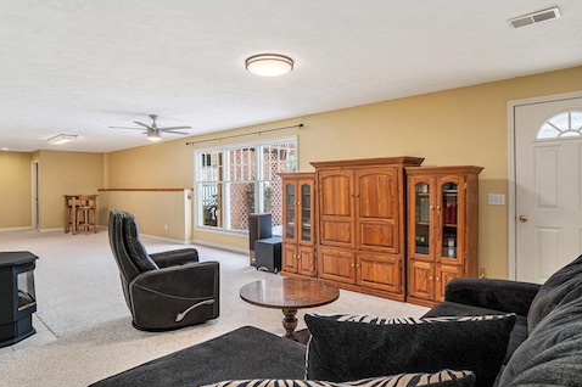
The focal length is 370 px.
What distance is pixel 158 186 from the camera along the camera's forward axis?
9.32m

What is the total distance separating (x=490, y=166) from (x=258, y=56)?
2.81 metres

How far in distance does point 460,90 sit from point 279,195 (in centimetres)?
338

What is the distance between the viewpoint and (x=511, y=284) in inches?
99.2

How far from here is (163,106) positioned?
5.13m

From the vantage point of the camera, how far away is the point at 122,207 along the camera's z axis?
10302mm

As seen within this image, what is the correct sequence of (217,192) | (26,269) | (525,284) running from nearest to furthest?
(525,284) < (26,269) < (217,192)

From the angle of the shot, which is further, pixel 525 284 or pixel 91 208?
pixel 91 208

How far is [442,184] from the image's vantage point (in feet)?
13.1

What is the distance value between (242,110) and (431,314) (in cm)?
400

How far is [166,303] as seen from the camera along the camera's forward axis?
10.6ft

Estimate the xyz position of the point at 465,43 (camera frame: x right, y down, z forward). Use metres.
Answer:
(1.39, -1.20, 2.97)

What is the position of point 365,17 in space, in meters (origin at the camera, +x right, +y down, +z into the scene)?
(0.50, -1.19, 2.49)

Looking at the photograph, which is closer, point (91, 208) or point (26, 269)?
point (26, 269)

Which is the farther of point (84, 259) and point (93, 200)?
point (93, 200)

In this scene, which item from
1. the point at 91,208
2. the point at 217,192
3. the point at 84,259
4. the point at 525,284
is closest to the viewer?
the point at 525,284

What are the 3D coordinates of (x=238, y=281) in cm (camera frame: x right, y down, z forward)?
(-74, 122, 505)

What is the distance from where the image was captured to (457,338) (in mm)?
1028

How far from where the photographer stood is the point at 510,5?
2.38 meters

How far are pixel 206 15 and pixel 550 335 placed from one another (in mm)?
2455

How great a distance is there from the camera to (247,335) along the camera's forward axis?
6.43 feet

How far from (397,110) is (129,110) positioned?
3811 millimetres

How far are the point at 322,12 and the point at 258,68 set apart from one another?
0.95 meters
